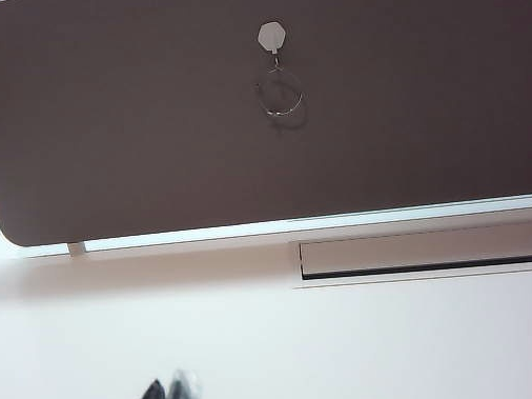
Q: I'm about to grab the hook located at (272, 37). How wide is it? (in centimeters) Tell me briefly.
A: Width-wise, the hook located at (272, 37) comes in at 3.0cm.
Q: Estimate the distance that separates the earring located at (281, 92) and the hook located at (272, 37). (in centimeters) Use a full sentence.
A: The segment joining the earring located at (281, 92) and the hook located at (272, 37) has a length of 6.3cm.
